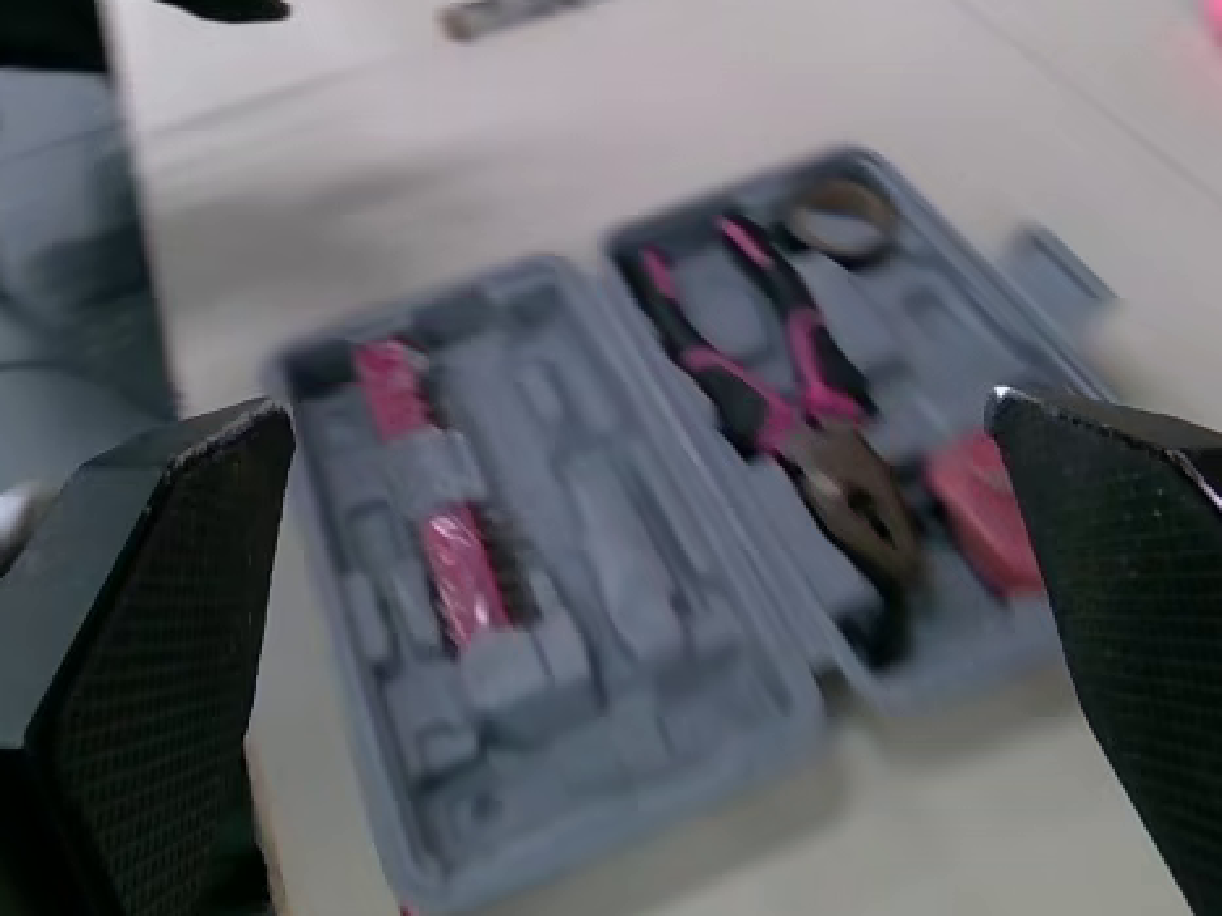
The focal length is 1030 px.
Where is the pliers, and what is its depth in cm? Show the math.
Pixel: (812, 430)
Endpoints: (738, 448), (854, 367)
Apparent size = sqrt((854 - 738)**2 + (448 - 367)**2) = 141 px
Real size ~ 4.7 cm
Distance from the camera = focal length * real size / apparent size = 1030 * 4.7 / 141 = 34.3 cm
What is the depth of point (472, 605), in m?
0.294
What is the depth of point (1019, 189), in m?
0.402
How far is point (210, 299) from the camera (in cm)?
41.6
